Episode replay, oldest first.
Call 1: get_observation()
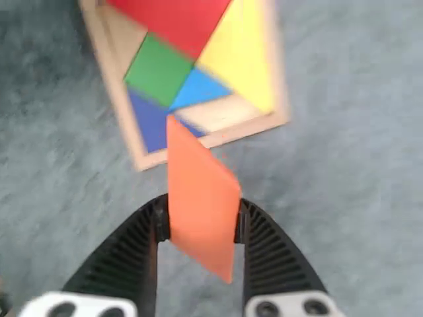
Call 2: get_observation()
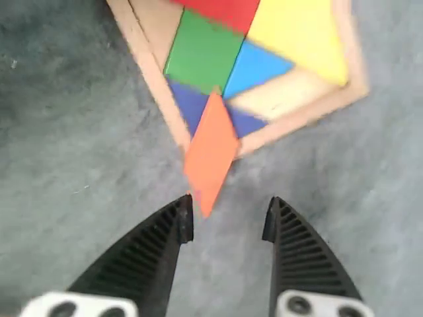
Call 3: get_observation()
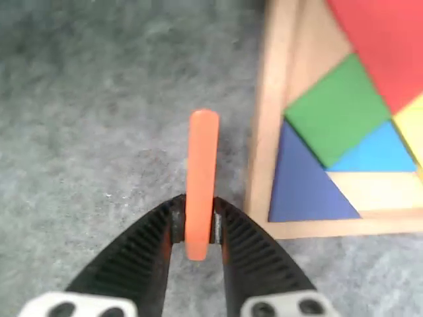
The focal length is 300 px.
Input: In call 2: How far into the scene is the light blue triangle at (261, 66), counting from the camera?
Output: 6.9 inches
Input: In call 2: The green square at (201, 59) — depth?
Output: 6.7 inches
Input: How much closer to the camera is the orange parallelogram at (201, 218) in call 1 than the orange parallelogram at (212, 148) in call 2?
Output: 2.2 inches
